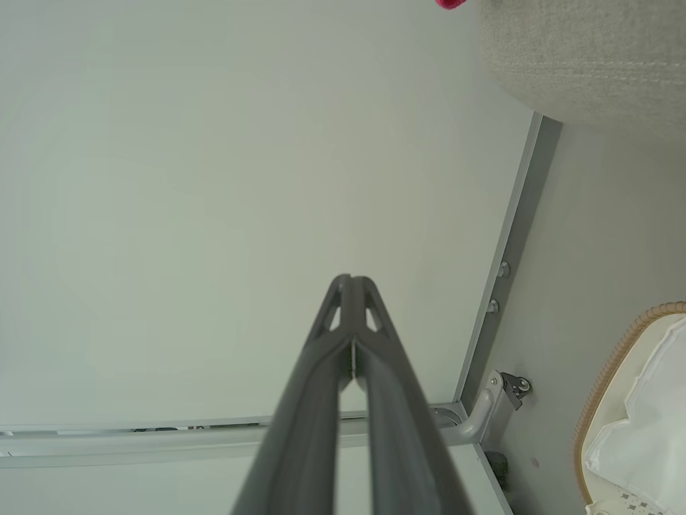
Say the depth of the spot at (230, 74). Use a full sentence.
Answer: The spot at (230, 74) sits 54.6 cm from the camera.
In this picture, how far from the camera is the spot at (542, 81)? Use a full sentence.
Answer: The spot at (542, 81) sits 25.4 cm from the camera.
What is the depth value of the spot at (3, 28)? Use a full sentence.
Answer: Looking through the camera, the spot at (3, 28) is about 47.0 cm away.
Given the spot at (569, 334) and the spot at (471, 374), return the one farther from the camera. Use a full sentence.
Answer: Between the spot at (569, 334) and the spot at (471, 374), the object deeper in the scene is the spot at (471, 374).
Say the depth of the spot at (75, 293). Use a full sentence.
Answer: From where the picture was taken, the spot at (75, 293) is about 67.3 cm away.
